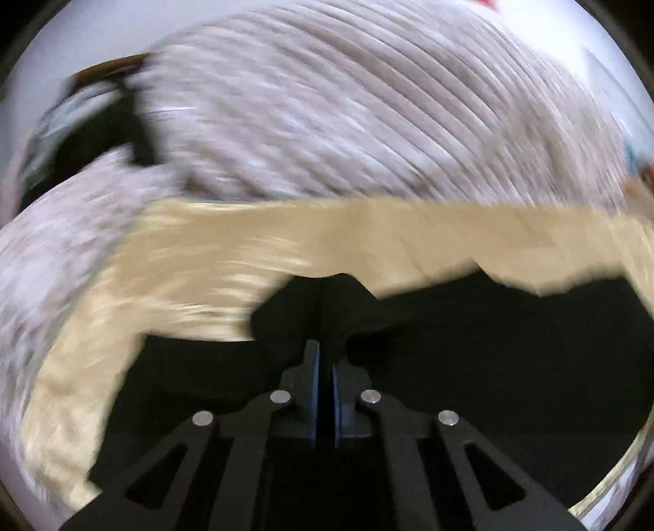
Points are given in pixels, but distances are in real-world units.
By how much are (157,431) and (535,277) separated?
0.377m

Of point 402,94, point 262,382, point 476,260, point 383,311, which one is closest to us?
point 262,382

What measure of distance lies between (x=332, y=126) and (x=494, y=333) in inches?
15.51

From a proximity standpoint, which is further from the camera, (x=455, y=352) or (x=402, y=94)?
(x=402, y=94)

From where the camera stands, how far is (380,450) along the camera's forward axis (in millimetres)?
57

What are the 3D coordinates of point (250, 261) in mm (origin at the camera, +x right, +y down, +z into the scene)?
(-82, -21, 277)

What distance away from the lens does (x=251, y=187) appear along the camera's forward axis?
417 millimetres

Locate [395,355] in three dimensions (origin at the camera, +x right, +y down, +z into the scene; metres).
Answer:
(0.048, 0.049, 0.156)

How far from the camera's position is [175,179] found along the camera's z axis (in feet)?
1.256

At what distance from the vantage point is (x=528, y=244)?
26.7 centimetres

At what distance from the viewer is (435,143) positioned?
1.203 ft

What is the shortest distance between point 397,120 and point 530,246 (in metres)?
0.304

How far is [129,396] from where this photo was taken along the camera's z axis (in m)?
0.127

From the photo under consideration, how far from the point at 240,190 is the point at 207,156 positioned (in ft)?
0.310

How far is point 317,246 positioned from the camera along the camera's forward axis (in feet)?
0.984

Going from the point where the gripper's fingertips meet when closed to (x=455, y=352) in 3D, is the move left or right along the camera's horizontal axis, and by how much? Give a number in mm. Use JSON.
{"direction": "right", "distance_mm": 92}

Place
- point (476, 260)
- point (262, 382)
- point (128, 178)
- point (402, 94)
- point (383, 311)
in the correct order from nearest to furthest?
point (262, 382), point (383, 311), point (476, 260), point (128, 178), point (402, 94)

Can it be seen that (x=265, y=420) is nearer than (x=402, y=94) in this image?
Yes

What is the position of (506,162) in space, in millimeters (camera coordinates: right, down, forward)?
(385, -249, 381)

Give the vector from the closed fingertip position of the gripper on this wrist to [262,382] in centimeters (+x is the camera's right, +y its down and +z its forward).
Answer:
(-3.8, 3.0, 1.6)

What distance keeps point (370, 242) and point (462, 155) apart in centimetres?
27.6

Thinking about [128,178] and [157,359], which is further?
[128,178]

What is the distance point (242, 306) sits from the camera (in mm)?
228

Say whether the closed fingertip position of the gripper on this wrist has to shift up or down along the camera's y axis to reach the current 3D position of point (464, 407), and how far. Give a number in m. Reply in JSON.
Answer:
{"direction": "down", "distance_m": 0.042}

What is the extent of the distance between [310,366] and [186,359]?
112mm

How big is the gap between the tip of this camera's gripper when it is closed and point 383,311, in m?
0.072

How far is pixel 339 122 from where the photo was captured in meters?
0.375
